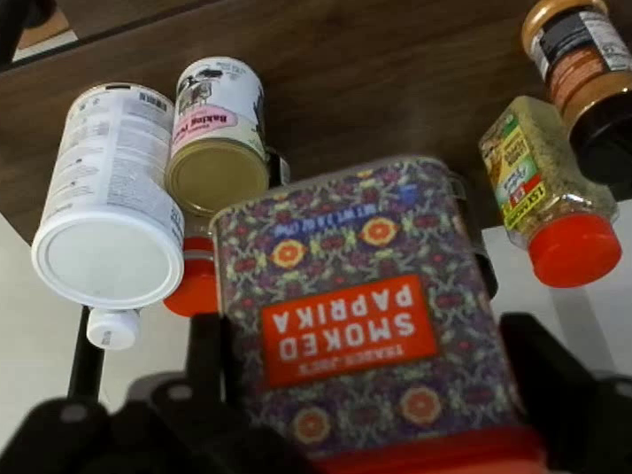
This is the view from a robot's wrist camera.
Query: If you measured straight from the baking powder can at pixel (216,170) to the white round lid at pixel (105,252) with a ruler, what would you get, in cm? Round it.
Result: 9 centimetres
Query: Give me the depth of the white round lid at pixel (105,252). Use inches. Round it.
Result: 17 inches
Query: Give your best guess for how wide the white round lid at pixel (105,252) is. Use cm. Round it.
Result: 10 centimetres
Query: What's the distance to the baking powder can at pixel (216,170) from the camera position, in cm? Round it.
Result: 44 centimetres
